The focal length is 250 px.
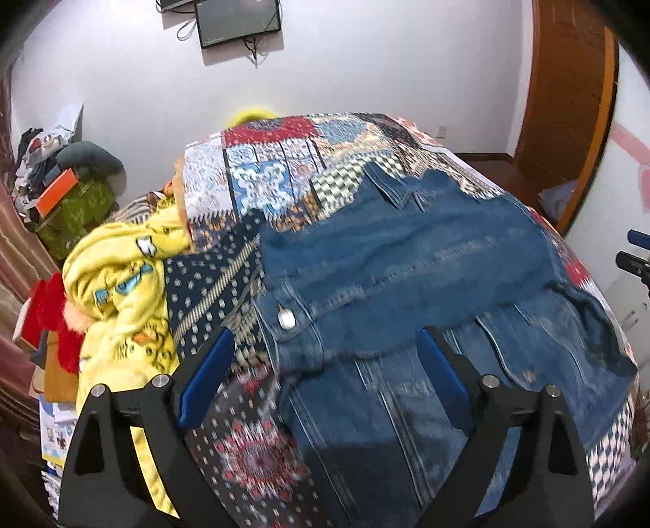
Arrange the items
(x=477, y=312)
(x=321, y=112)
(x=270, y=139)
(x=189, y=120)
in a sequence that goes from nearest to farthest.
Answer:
1. (x=477, y=312)
2. (x=270, y=139)
3. (x=189, y=120)
4. (x=321, y=112)

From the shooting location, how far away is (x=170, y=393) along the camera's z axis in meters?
0.06

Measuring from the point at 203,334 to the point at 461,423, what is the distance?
1.017 feet

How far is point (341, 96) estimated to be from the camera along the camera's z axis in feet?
3.86

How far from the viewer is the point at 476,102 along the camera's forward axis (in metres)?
1.31

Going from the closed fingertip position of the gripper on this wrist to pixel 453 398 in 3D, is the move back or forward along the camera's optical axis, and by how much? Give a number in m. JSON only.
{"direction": "back", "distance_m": 0.059}

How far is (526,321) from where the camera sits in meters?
0.23

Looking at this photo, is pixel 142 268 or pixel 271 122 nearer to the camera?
pixel 142 268

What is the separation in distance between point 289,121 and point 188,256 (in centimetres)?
45.2

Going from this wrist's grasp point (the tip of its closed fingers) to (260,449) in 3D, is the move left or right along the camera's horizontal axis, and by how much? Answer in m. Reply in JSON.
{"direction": "left", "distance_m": 0.066}

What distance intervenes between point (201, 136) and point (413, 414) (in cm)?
144.9

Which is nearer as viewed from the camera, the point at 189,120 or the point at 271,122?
the point at 271,122

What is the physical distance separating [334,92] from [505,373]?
4.717 feet

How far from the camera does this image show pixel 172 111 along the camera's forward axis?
0.94 meters

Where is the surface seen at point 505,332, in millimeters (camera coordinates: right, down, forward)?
(214, 82, 229)

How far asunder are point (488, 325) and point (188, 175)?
581 mm

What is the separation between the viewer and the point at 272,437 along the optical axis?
21.1 centimetres

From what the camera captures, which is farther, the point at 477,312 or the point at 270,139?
the point at 270,139

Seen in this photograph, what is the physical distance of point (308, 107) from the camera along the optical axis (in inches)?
46.52

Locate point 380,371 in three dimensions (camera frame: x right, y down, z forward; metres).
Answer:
(0.054, 0.105, 0.223)

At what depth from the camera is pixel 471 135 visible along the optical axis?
1.54 meters

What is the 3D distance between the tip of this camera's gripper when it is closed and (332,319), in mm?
130

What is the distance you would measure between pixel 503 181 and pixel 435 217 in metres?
1.80

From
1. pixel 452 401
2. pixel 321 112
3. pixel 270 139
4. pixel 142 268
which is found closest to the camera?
pixel 452 401

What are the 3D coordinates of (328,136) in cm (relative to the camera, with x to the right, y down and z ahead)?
(1.0, -31.9, 57.1)

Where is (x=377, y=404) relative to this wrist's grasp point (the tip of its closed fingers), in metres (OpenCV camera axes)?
(0.050, 0.097, 0.070)

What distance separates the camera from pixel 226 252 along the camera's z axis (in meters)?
0.41
